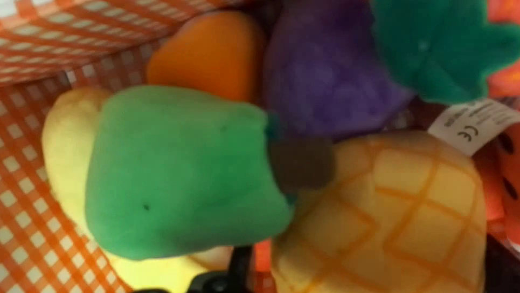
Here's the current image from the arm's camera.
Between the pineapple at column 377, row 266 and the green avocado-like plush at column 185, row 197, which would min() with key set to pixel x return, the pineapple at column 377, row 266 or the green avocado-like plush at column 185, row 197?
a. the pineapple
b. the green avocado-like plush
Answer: b
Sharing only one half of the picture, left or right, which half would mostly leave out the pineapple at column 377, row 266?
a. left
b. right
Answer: a
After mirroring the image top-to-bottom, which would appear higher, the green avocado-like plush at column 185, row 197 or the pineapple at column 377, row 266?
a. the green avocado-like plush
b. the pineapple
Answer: b
